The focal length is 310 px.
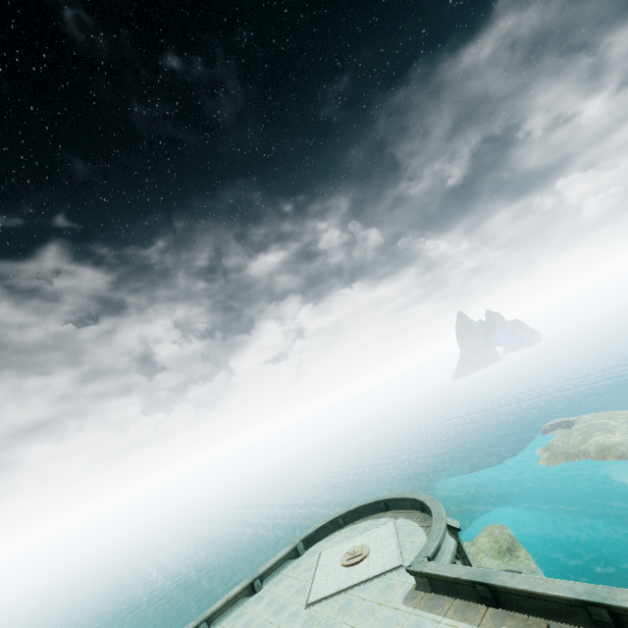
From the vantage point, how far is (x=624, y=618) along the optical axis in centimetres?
884

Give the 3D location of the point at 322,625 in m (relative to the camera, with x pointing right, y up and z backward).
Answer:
(0.39, -14.69, -14.80)

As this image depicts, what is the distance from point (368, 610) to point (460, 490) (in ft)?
152

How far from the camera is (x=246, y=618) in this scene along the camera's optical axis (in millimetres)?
18234

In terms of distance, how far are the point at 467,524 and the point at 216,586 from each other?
56.4 meters

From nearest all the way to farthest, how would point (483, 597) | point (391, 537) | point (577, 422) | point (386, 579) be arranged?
point (483, 597) < point (386, 579) < point (391, 537) < point (577, 422)

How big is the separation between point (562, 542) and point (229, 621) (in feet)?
107

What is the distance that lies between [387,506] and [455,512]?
34263mm

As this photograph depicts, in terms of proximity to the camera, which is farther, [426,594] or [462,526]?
[462,526]

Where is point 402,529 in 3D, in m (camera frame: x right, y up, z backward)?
(5.69, -13.80, -20.12)

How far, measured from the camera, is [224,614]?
1933 cm

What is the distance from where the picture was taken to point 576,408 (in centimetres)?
7775

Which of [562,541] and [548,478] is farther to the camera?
[548,478]

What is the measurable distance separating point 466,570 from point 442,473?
202ft

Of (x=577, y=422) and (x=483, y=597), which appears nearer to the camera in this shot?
(x=483, y=597)

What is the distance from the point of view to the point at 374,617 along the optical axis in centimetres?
1380

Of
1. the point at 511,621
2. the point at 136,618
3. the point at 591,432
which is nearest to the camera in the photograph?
the point at 511,621

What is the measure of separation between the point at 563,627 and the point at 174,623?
74132 millimetres

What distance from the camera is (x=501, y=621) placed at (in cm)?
1092

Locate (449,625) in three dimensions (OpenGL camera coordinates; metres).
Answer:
(5.07, -11.61, -11.70)

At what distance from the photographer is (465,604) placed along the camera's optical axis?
1229cm

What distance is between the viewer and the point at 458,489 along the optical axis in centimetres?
5234

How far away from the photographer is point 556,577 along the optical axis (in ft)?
94.7
